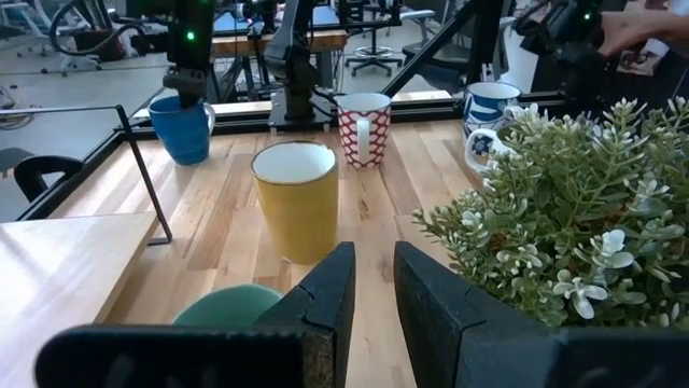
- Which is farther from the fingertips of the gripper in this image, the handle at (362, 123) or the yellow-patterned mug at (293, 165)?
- The handle.
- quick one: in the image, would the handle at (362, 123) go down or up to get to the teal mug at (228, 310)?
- Down.
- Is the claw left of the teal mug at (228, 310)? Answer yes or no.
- No.
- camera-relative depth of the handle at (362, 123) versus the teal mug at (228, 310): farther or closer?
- Farther.
